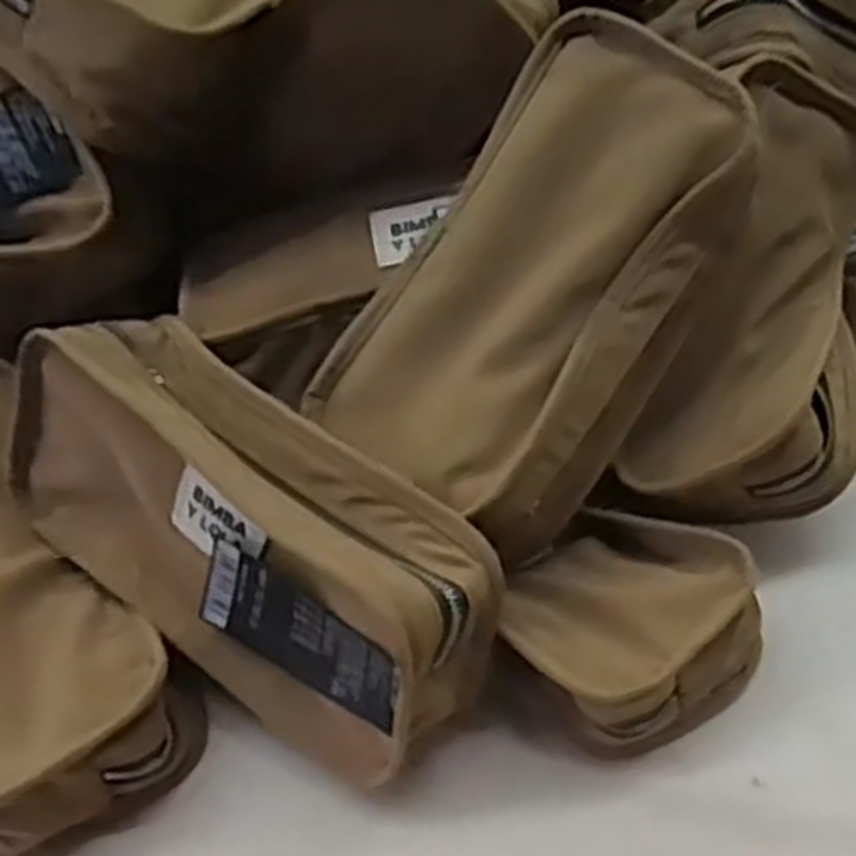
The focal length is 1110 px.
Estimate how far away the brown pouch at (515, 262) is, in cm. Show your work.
Edge pixels: (704, 63), (417, 486)
Real size ≈ 18.2 cm
Size in pixels = sqrt((704 - 417)^2 + (486 - 63)^2) = 511 px
Depth = focal length * real size / size in pixels = 1110 * 18.2 / 511 = 39.5 cm
